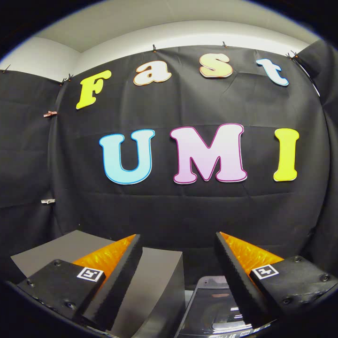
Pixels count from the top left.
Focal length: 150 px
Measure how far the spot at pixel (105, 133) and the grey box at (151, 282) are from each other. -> 849 mm
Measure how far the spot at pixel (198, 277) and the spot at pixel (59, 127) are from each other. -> 1574 mm
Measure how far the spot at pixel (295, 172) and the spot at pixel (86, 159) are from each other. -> 1238 mm
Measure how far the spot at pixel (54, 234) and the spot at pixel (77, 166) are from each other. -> 648 mm
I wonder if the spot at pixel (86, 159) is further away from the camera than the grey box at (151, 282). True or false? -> True
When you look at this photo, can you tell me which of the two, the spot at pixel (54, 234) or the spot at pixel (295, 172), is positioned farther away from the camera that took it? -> The spot at pixel (54, 234)
